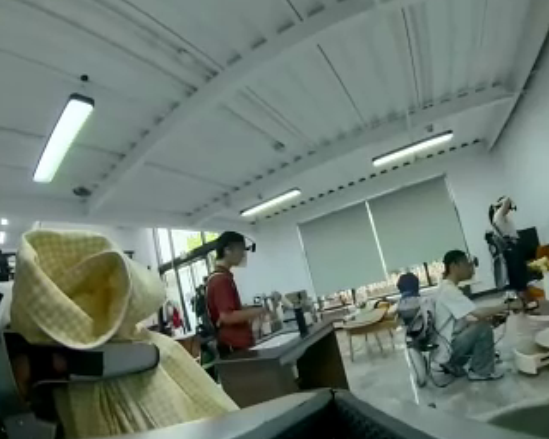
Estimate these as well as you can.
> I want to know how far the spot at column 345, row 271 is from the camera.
475.4cm.
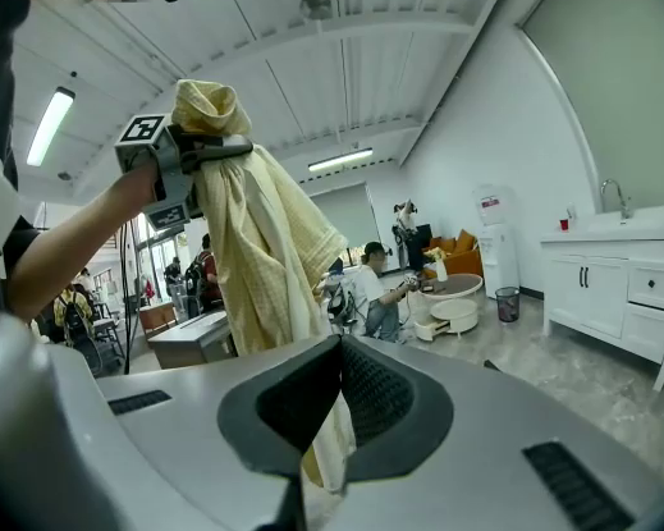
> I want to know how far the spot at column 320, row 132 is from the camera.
275.1cm.
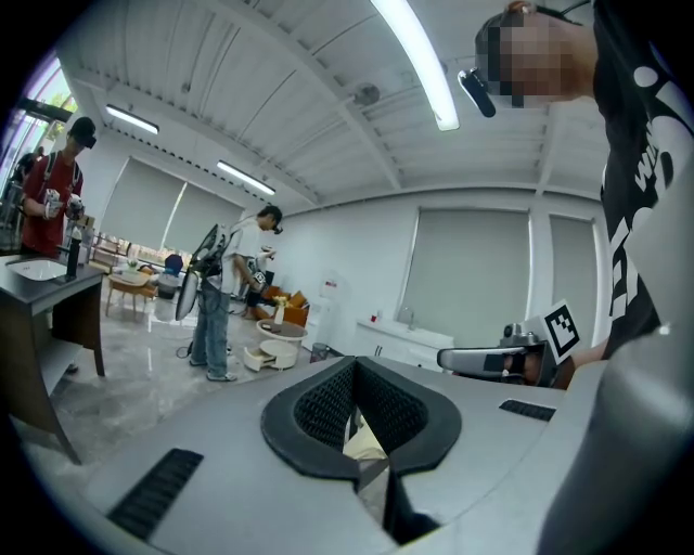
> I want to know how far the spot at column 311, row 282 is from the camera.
321.0cm.
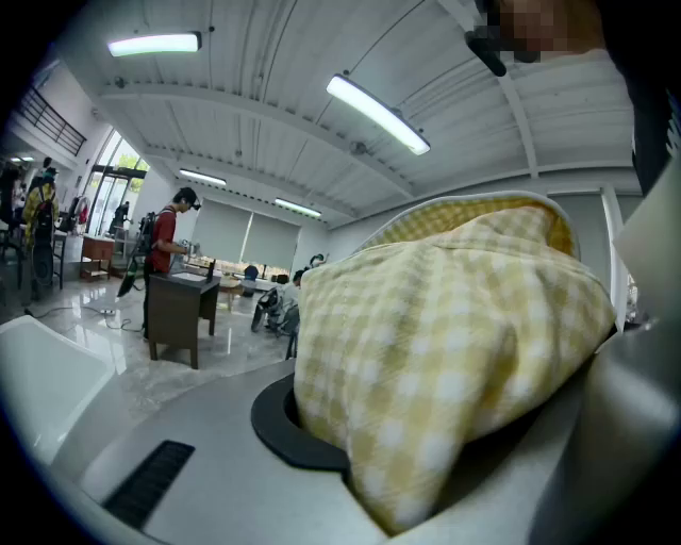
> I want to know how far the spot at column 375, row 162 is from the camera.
217.3cm.
